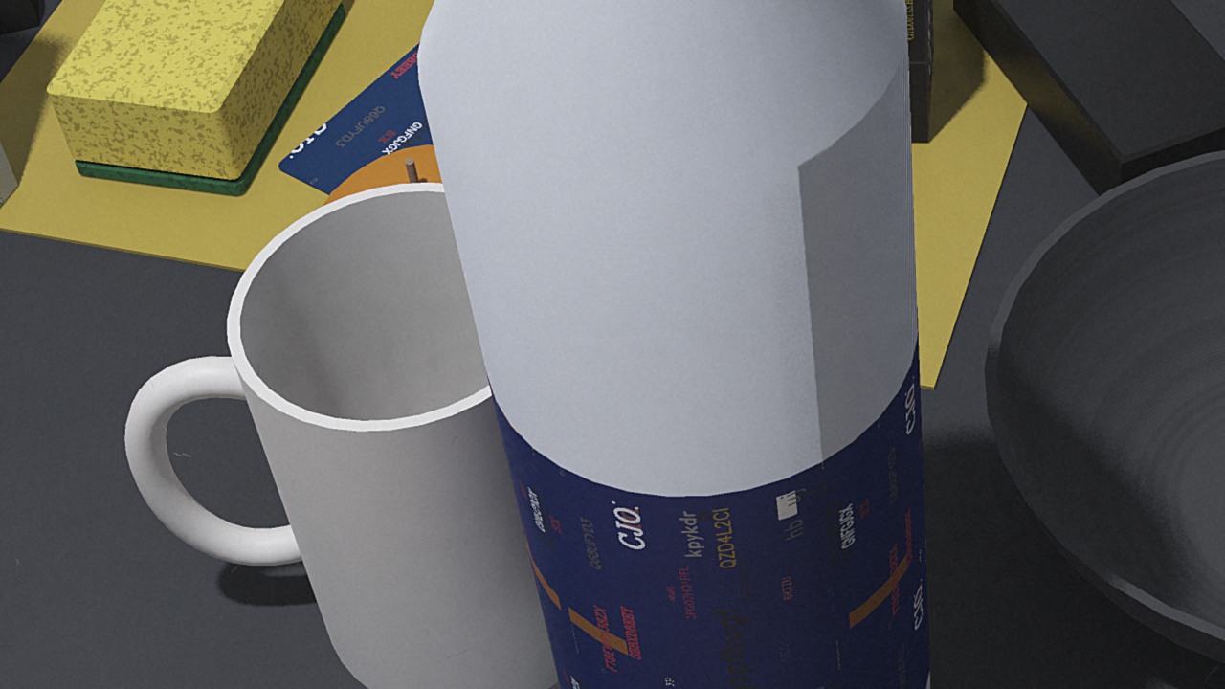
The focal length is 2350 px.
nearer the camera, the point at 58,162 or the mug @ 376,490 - The mug @ 376,490.
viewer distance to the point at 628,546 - 46 cm.
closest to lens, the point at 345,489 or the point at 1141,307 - The point at 345,489.
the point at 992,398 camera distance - 59 cm.
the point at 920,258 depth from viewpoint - 70 cm.
